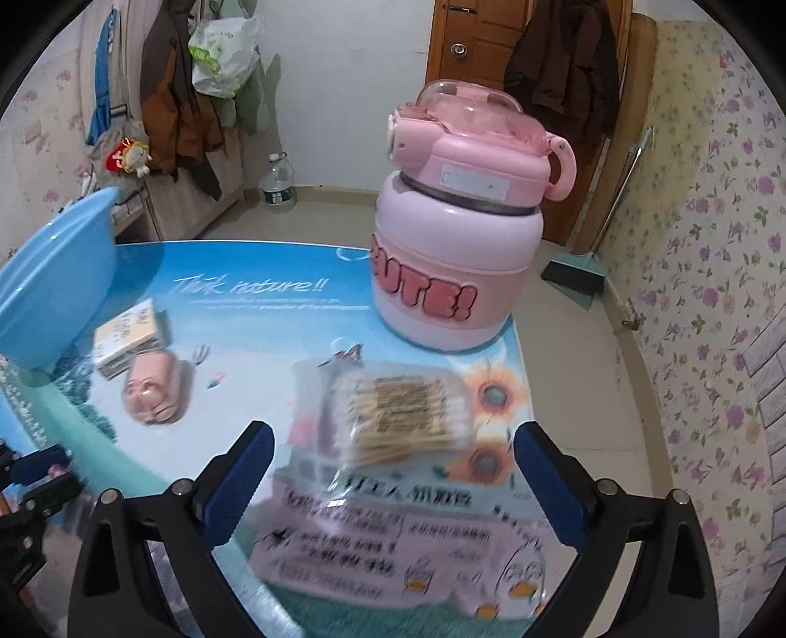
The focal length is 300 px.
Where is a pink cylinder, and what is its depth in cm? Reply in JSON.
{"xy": [448, 266], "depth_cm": 14.6}
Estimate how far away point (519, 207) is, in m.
0.13
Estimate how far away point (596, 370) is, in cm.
89.8
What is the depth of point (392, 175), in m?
0.16
